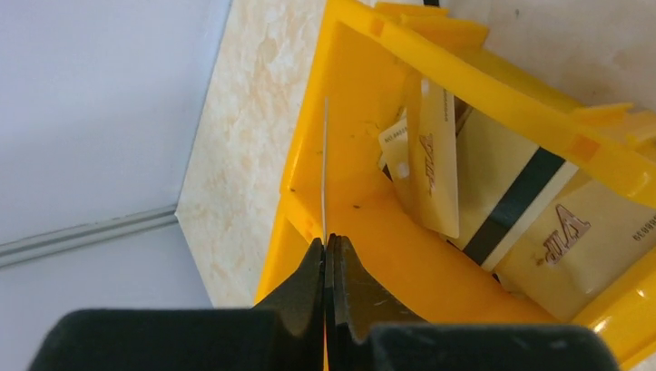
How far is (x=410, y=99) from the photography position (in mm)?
221

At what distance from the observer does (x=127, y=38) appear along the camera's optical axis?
0.416m

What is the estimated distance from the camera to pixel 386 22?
0.152 m

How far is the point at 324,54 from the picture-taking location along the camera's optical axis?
0.185 meters

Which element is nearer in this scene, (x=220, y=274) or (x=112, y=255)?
(x=220, y=274)

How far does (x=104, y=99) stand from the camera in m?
0.471

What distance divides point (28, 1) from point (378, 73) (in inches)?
13.07

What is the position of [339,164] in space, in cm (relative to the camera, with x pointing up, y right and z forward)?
(1.2, 0.7, 22.8)

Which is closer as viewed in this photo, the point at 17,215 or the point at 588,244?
the point at 588,244

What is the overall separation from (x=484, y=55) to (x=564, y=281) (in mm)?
115

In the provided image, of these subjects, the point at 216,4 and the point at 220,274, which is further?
the point at 220,274

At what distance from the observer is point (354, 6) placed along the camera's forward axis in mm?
162

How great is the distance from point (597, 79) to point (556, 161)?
0.038 meters

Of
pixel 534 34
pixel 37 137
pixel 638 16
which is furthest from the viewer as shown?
pixel 37 137

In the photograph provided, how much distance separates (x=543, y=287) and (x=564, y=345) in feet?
0.598

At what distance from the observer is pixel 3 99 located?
0.409 m

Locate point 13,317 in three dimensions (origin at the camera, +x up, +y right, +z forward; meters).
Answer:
(-0.202, -0.483, 0.596)

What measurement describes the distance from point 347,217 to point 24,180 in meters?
0.514

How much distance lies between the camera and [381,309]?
7.9 centimetres

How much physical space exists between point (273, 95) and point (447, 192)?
232 millimetres

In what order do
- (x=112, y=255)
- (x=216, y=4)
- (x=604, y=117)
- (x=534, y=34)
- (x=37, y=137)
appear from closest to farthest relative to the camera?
1. (x=604, y=117)
2. (x=534, y=34)
3. (x=216, y=4)
4. (x=37, y=137)
5. (x=112, y=255)

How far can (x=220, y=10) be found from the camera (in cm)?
42.7

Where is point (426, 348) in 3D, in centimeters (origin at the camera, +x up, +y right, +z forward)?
(-1.3, 0.8, 3.1)
